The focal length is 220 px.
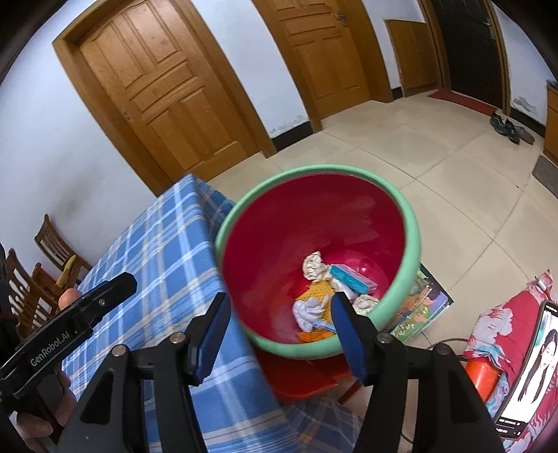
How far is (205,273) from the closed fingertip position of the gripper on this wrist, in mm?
115

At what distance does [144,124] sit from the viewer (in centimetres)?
123.6

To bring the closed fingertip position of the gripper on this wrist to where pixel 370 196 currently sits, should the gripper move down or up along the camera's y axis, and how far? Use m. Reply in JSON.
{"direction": "up", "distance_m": 0.096}

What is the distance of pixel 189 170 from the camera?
163.3cm

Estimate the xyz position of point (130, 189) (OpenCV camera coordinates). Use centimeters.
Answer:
(-113.7, -40.7, 130.2)

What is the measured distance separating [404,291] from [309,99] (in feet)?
5.53

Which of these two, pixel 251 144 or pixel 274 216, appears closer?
pixel 274 216

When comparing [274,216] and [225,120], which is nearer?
[274,216]

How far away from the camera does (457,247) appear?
602 mm

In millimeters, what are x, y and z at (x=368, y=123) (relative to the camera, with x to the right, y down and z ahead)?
(694, -927, 1381)

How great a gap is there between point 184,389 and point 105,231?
6.509 feet

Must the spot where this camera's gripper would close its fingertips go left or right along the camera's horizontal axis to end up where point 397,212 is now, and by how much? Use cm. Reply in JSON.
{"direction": "right", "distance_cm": 12.2}

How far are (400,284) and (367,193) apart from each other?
0.15m

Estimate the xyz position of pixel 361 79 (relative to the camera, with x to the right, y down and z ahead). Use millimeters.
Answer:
(803, -1594, 1533)

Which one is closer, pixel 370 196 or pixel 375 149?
pixel 370 196

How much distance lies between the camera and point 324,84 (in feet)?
4.88

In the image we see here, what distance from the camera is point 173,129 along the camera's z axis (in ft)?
4.48

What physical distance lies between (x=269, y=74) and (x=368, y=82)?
110.3cm

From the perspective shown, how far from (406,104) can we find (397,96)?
20.5 centimetres

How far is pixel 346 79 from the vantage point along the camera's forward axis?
4.912 ft

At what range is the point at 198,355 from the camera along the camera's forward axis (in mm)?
68

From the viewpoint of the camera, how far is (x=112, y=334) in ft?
0.73

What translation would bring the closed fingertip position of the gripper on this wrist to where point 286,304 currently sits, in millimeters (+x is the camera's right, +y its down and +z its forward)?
(12, 84, 276)

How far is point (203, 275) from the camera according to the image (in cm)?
21.2

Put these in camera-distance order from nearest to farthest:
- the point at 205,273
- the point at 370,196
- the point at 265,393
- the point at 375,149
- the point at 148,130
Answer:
the point at 265,393, the point at 205,273, the point at 370,196, the point at 375,149, the point at 148,130

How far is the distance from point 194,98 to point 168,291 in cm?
164.0

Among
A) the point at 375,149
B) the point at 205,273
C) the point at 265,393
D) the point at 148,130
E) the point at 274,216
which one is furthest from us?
the point at 148,130
